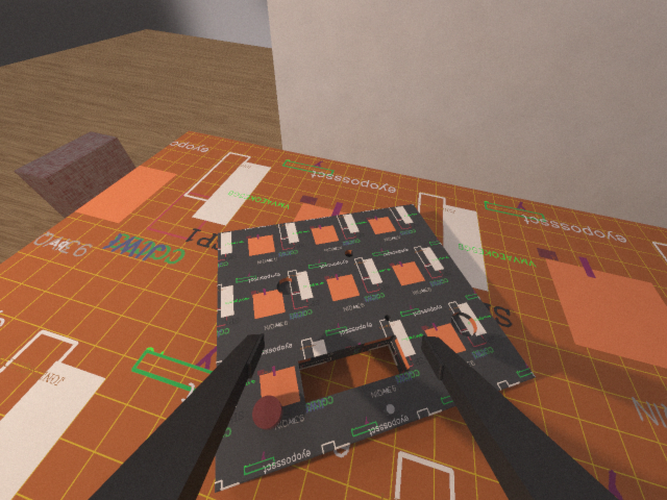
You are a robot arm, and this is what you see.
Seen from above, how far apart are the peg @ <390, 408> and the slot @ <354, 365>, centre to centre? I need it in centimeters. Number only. 3
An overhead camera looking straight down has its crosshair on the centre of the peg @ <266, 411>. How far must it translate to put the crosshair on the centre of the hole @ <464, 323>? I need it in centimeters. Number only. 13
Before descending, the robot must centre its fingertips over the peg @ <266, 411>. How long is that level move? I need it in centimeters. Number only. 5
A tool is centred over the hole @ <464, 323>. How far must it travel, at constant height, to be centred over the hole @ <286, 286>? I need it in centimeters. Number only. 12
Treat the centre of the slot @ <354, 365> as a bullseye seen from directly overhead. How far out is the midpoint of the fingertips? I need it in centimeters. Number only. 1
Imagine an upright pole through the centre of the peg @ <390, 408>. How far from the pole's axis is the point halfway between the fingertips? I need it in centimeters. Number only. 4
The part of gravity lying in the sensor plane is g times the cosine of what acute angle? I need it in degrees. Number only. 51
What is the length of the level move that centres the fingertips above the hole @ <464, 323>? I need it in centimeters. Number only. 9
